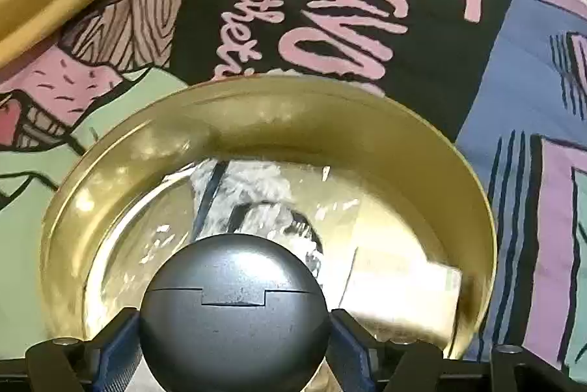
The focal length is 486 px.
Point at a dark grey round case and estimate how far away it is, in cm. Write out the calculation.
Pixel: (233, 322)
Edge pixels: (163, 265), (304, 387)
Apparent span = sqrt((304 - 163)^2 + (387 - 265)^2) = 186 px
Physical span: about 5.0 cm
Distance = focal length * physical span / apparent span = 486 * 5.0 / 186 = 13.1 cm
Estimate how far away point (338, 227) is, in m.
0.35
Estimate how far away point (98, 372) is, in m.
0.09
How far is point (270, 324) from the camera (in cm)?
12.0
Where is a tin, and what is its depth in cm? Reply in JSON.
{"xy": [434, 156], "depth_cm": 31.0}
